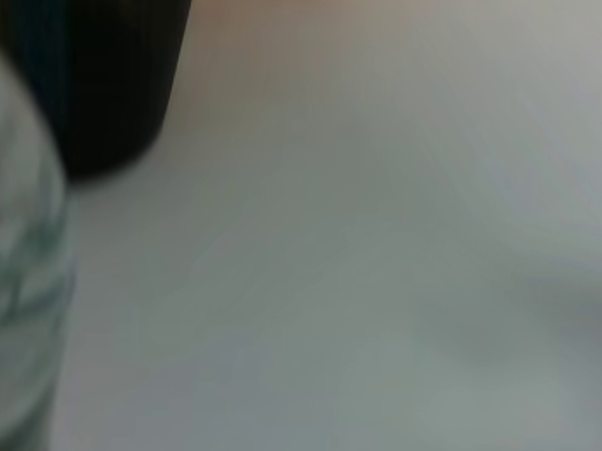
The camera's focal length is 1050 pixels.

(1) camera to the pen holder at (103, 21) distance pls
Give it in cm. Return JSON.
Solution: {"estimate_cm": 25.8}
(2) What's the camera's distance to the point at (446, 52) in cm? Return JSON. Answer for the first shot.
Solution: {"estimate_cm": 39.2}
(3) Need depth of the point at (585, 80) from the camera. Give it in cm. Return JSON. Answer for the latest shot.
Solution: {"estimate_cm": 40.2}
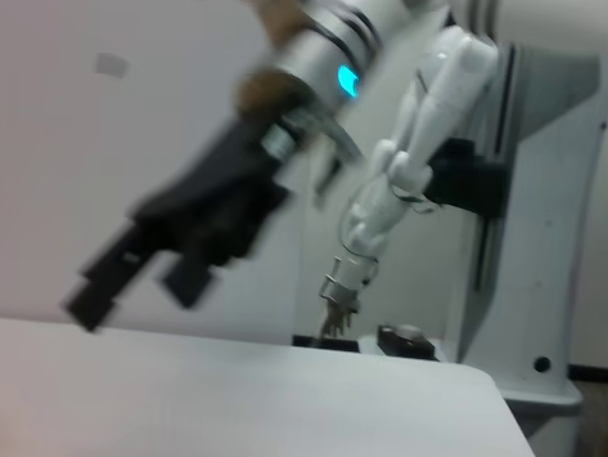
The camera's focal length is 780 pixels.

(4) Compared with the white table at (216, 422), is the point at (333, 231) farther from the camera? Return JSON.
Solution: {"estimate": true}
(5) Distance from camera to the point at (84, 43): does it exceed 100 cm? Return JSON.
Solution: {"estimate": false}
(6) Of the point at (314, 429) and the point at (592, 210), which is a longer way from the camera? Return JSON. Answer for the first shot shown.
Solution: {"estimate": "point at (592, 210)"}
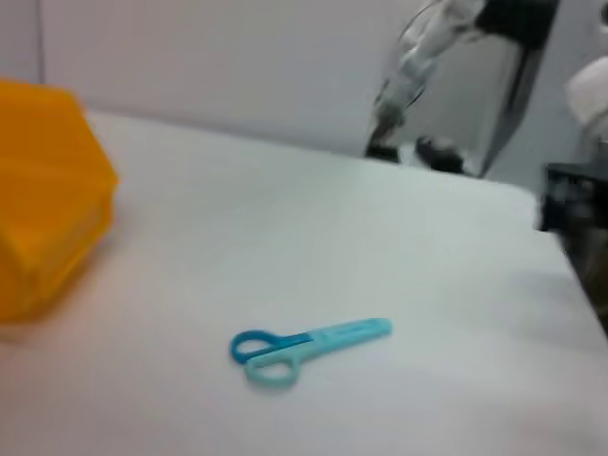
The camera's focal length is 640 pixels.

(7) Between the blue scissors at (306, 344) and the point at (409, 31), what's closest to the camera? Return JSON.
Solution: {"estimate": "blue scissors at (306, 344)"}
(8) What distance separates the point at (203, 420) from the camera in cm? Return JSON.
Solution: {"estimate_cm": 35.6}
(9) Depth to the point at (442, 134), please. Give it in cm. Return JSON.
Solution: {"estimate_cm": 258.7}
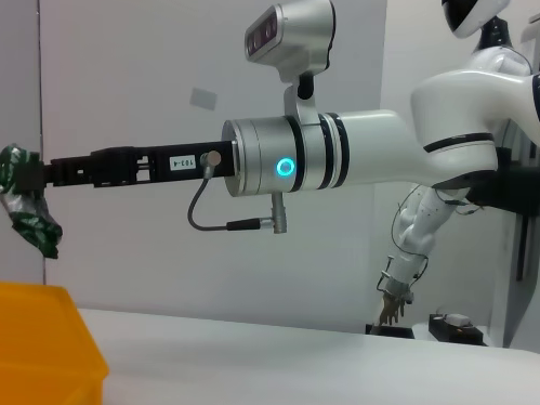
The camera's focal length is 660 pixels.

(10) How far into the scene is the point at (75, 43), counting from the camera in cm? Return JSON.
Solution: {"estimate_cm": 77.2}
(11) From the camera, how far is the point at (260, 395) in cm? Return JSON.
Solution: {"estimate_cm": 59.3}
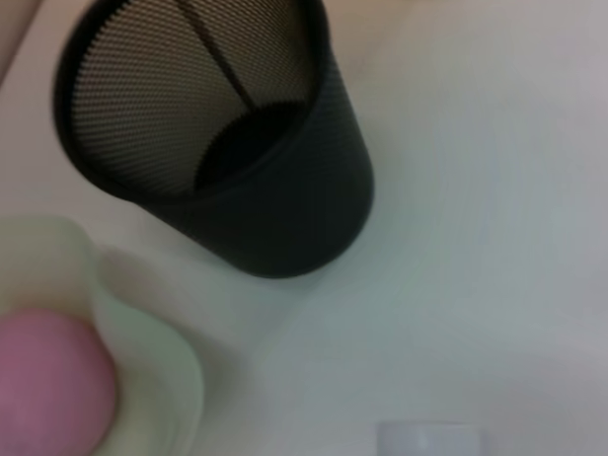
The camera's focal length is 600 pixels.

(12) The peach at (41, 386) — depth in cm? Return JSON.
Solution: {"estimate_cm": 22.1}
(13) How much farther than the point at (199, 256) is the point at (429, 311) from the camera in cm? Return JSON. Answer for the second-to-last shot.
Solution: {"estimate_cm": 178.1}
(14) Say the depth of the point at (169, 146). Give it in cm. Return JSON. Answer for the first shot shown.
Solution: {"estimate_cm": 33.2}
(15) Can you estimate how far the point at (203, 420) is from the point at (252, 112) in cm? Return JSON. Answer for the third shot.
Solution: {"estimate_cm": 48.6}
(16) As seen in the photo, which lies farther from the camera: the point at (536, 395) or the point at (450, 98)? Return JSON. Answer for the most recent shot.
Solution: {"estimate": "point at (450, 98)"}
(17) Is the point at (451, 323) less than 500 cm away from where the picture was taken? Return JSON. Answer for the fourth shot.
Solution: {"estimate": true}
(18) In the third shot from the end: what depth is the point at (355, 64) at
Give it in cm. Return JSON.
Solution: {"estimate_cm": 73.6}
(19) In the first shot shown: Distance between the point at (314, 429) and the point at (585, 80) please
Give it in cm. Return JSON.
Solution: {"estimate_cm": 19.1}
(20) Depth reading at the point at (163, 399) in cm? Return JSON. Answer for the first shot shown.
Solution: {"estimate_cm": 27.7}
